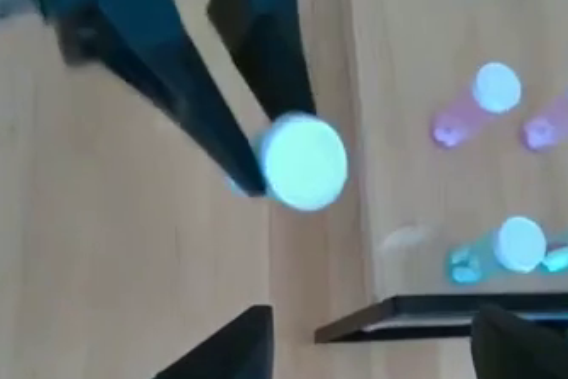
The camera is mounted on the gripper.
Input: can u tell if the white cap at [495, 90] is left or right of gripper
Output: right
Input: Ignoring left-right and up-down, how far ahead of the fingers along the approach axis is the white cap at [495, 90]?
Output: 8.3 inches
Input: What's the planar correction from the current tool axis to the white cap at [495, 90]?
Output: right 3.4 inches and up 0.9 inches
